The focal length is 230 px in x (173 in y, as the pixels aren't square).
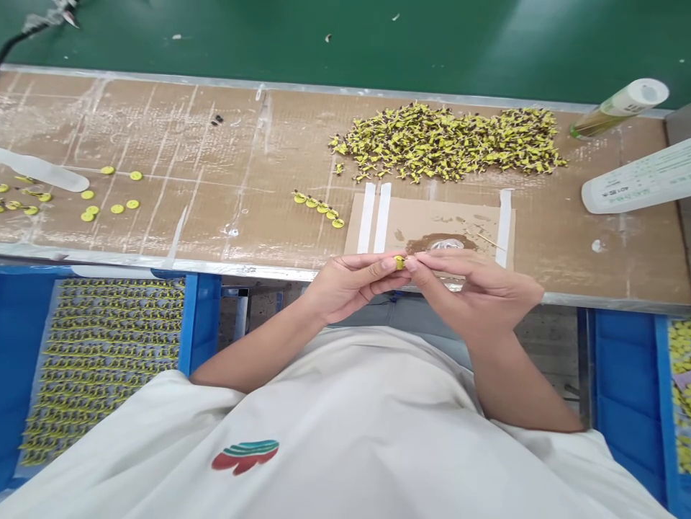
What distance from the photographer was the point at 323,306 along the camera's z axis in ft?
0.78

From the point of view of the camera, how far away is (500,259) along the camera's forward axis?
0.33 meters

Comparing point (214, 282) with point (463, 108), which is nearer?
point (463, 108)

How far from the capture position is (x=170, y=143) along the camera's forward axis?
1.152 ft

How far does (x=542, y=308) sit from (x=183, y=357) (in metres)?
1.41

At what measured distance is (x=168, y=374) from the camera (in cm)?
26.4

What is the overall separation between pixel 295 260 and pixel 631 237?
0.51 meters

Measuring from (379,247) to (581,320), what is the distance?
63.7cm

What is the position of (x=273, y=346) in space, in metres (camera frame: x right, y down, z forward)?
(-0.082, 0.131, 0.256)

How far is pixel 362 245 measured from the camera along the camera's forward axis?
328 millimetres

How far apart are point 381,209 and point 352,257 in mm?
139

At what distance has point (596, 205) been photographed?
12.97 inches

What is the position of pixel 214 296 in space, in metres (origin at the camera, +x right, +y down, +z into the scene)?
(-0.311, 0.114, 0.530)

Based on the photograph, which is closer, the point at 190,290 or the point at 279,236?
the point at 279,236

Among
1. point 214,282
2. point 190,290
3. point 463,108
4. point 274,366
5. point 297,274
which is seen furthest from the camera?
point 214,282

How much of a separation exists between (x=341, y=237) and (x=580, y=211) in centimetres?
36.5

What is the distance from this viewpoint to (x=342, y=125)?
35.9 centimetres

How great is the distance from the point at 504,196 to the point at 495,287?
0.866 ft

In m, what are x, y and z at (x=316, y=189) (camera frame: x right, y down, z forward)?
(-0.046, -0.145, 0.349)

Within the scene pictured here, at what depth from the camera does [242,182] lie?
348 mm

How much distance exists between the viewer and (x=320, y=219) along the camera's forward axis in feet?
1.12

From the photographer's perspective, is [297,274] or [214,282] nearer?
[297,274]

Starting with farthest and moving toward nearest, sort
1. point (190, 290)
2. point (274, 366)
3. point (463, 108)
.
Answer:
point (190, 290), point (463, 108), point (274, 366)
